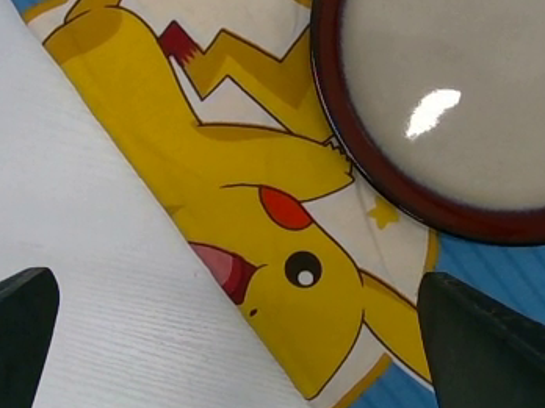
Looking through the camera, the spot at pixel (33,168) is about 316 mm away.
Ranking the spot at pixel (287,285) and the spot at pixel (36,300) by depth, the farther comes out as the spot at pixel (287,285).
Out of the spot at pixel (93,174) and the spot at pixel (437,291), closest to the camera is the spot at pixel (437,291).
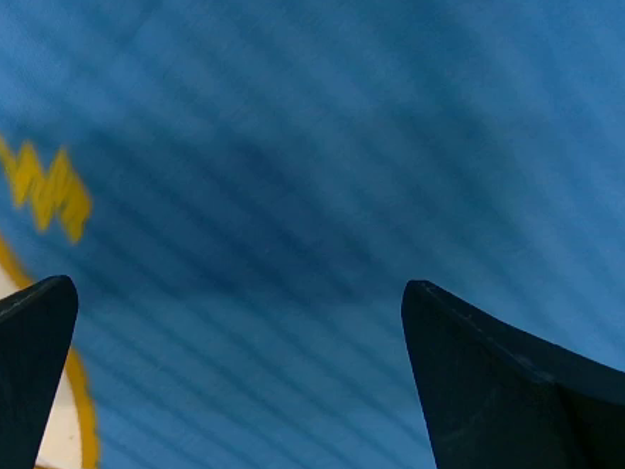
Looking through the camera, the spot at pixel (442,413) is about 121 mm away.
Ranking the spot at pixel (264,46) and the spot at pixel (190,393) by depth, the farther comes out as the spot at pixel (190,393).
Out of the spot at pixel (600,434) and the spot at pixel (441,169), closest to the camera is the spot at pixel (600,434).
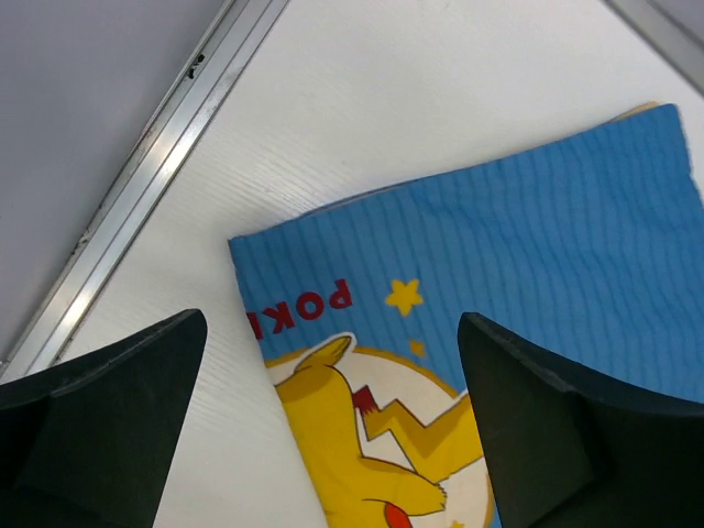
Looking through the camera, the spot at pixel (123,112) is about 242 mm away.
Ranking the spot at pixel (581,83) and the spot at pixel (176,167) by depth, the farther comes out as the spot at pixel (581,83).
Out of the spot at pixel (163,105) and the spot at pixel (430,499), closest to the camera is the spot at pixel (163,105).
